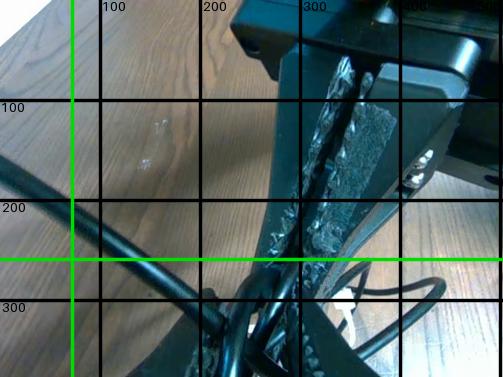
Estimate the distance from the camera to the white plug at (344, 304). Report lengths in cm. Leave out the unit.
30.0
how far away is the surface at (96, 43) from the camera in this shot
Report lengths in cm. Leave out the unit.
54.5
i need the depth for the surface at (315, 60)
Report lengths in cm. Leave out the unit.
9.5
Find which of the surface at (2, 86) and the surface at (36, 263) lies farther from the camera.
surface at (2, 86)
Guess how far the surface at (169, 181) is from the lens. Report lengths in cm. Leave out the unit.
38.2
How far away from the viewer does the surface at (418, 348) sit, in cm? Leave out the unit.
28.1
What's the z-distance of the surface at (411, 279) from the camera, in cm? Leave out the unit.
31.8
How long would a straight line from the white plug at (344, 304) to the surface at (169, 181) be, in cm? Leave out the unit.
22.1
